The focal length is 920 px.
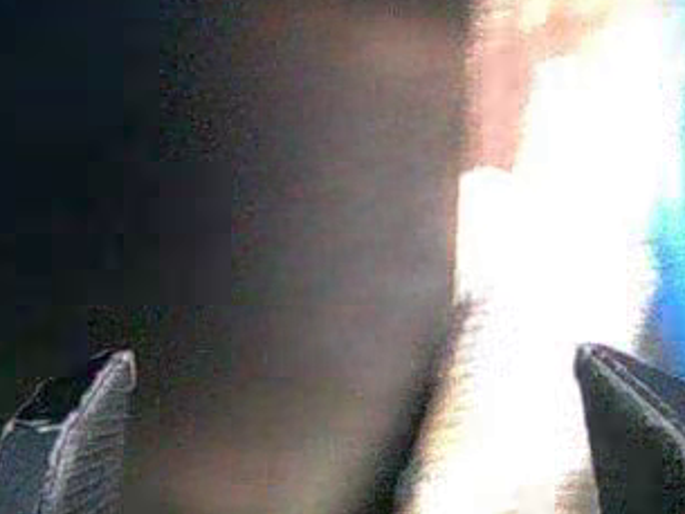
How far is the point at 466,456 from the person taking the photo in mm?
497

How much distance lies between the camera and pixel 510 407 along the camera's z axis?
1.646 feet

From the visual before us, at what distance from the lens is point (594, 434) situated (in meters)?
0.114

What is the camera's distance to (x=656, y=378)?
0.101m

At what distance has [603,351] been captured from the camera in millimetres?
114

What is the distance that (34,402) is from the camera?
8.8 cm

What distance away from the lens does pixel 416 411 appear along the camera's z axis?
1.573 feet
